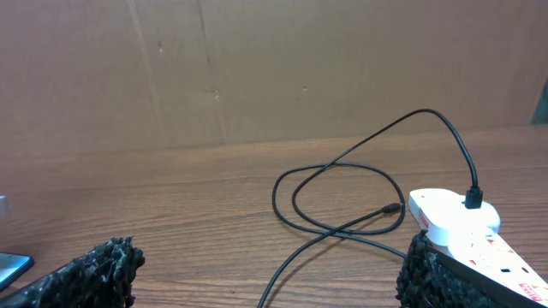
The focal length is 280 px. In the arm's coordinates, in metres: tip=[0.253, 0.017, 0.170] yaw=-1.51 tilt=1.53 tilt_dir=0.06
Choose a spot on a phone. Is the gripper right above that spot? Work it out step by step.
Phone: at (15, 263)
Spot straight below the gripper: below the image
Gap right in the image ≈ -0.348 m
Gap up in the image ≈ 0.181 m
Image right, in the arm's axes = (cos(yaw), sin(yaw)) = (cos(-1.51), sin(-1.51)) = (0.061, -0.998)
Image up, in the arm's axes = (-sin(yaw), cos(yaw)) = (0.998, 0.061)
Move = gap right · image right + gap up · image up = -0.348 · (0.061, -0.998) + 0.181 · (0.998, 0.061) = (0.159, 0.358) m
Target = tip + move = (0.253, 0.017) + (0.159, 0.358) = (0.412, 0.375) m
Length of the move = √(0.159² + 0.358²) = 0.392 m
Lined up (within 0.02 m)? 0.392 ≥ 0.02, so no
